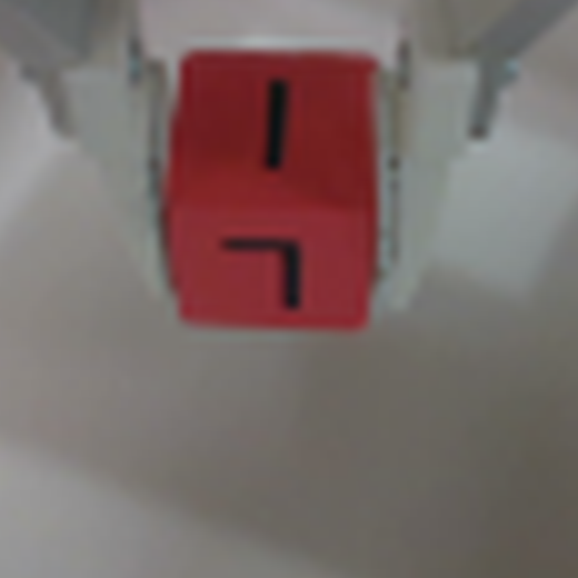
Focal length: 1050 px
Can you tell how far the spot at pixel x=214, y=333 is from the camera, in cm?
22.9 centimeters
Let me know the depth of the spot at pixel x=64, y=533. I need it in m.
0.208 meters
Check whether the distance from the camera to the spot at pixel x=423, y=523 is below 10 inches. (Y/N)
Y
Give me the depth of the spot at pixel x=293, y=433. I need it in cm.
21.8 centimeters
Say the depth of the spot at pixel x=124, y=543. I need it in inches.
8.2 inches
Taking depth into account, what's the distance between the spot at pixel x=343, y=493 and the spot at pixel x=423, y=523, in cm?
1.7 centimeters
